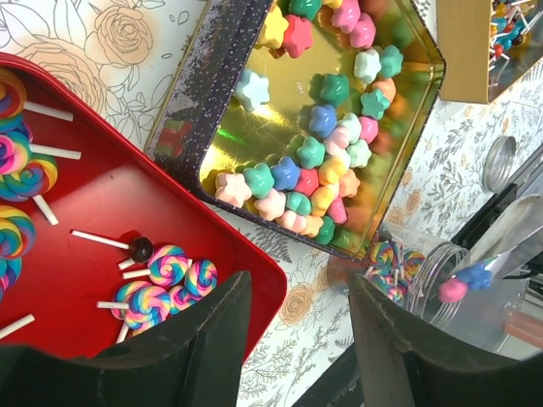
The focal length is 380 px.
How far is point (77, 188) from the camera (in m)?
0.188
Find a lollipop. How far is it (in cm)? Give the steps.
Position in the image: (15, 223)
Endpoints: (17, 209), (17, 257)
Apparent span = 257 − 209 = 48 px
Actual span ≈ 2.1 cm
Distance = focal length × actual span ÷ apparent span = 380 × 2.1 ÷ 48 = 16.6 cm
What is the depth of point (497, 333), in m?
0.930
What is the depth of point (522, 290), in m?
0.967
